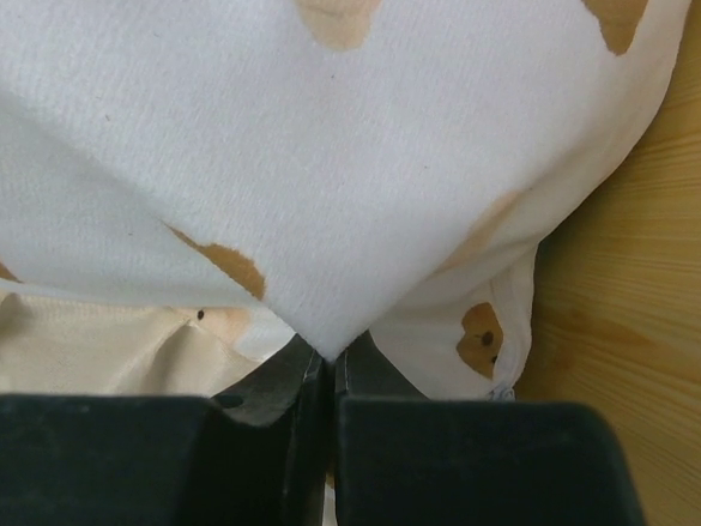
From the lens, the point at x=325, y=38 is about 9.1 centimeters away.
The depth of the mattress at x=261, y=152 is 9.3 centimeters.
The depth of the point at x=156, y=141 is 8.9 centimeters.
